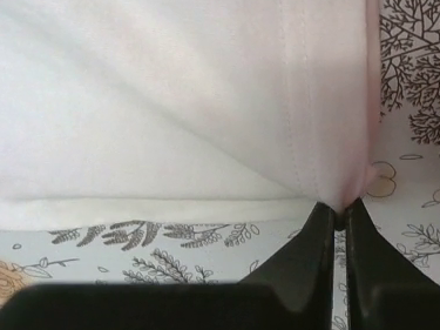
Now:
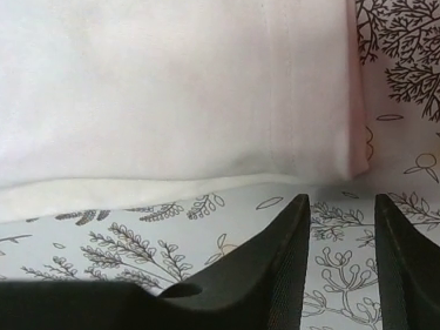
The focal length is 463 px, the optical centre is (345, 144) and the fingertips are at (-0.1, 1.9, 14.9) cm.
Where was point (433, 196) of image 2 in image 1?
out of view
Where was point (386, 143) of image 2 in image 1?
[407, 180]
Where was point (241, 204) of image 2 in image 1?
[274, 233]
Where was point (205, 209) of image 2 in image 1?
[242, 237]
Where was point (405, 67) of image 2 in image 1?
[425, 114]
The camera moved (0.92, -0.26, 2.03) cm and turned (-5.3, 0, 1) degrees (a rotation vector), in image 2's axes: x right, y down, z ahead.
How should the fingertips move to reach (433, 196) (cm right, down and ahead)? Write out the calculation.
Match in image 1: out of view, so can't triangulate
Depth by eye ~ 15.4 cm
Right of the camera = (x - centre x) * depth / focal length = (433 - 345) * 15.4 / 463 = 2.9 cm
Down from the camera = (y - centre y) * depth / focal length = (196 - 144) * 15.4 / 463 = 1.7 cm
Offset = (right, down, depth) - fingertips = (2.9, 1.7, 15.4) - (-0.1, 1.9, 14.9) = (3.0, -0.2, 0.5) cm
Is that point where the fingertips would close? maybe
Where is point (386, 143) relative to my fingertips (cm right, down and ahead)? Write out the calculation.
Match in image 1: (407, 180)
Lens distortion: small
Without the rotation = (407, 180) rotated by (5.3, 0, -1) degrees = (407, 136)
Parallax in x = 407 - 386 = 21 px
Pixels from centre = 407 - 345 = 62 px
Depth = (focal length * move right - pixels from centre * move ahead) / parallax = (463 * 0.92 - 62 * 2.03) / 21 = (425.96 - 125.86) / 21 = 300.1 / 21 = 14.3 cm
Right of the camera = (x - centre x) * depth / focal length = (386 - 345) * 14.3 / 463 = 1.3 cm
Down from the camera = (y - centre y) * depth / focal length = (143 - 144) * 14.3 / 463 = 0.0 cm
Offset = (right, down, depth) - fingertips = (1.3, 0.0, 14.3) - (-0.1, 1.9, 14.9) = (1.4, -1.9, -0.6) cm
Is that point where the fingertips would close? maybe
